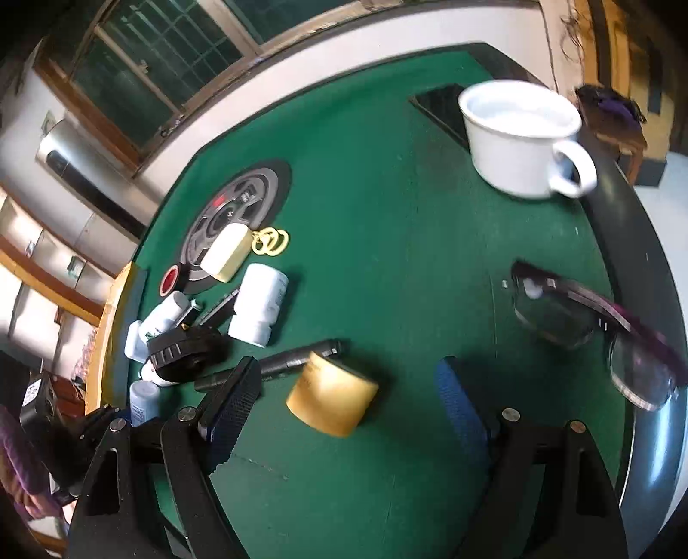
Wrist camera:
The estimated depth of the dark phone at (439, 105) from the camera is 24 cm.
The distance separating the spot at (193, 129) and the yellow jar at (331, 396) is roughly 174 cm.
Taking depth into account, the white cup at (516, 138) and the dark phone at (439, 105) are 18 cm apart.
Between the yellow jar at (331, 396) and the spot at (464, 434), the more distant from the lens is the yellow jar at (331, 396).
The white cup at (516, 138) lies at roughly 11 cm from the camera.
